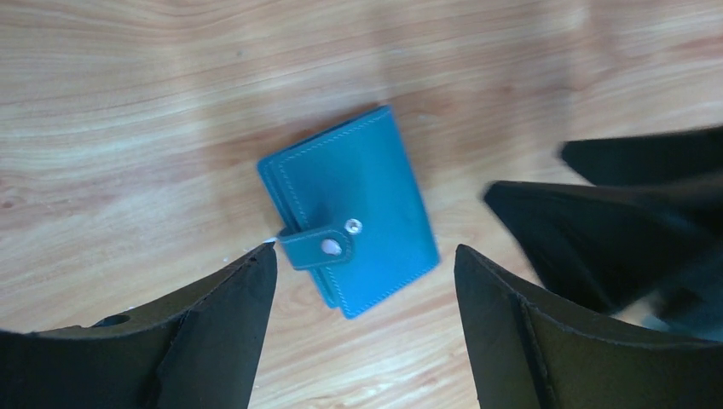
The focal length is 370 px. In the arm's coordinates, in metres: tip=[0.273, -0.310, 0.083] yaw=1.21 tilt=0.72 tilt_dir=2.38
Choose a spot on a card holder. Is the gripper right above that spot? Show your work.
Card holder: at (335, 226)
Going straight down, the gripper lands at: (340, 226)
Gap right in the picture ≈ -0.001 m
Gap up in the picture ≈ 0.000 m
Picture right, in the arm's axes = (cos(yaw), sin(yaw)) = (cos(1.21), sin(1.21)) = (0.353, 0.936)
Picture up, in the arm's axes = (-sin(yaw), cos(yaw)) = (-0.936, 0.353)
Move = gap right × picture right + gap up × picture up = -0.001 × (0.353, 0.936) + 0.000 × (-0.936, 0.353) = (0.000, -0.001) m
New position = tip + move = (0.273, -0.310) + (0.000, -0.001) = (0.273, -0.311) m
Distance to move = √(0.000² + (-0.001)²) = 0.001 m
Lined up (within 0.02 m)? 0.001 < 0.02, so yes
